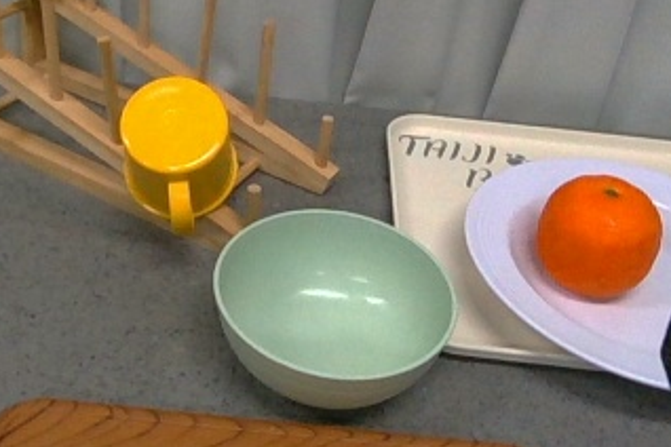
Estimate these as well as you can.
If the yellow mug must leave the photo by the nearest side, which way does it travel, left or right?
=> left
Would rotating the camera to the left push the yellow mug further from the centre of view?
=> no
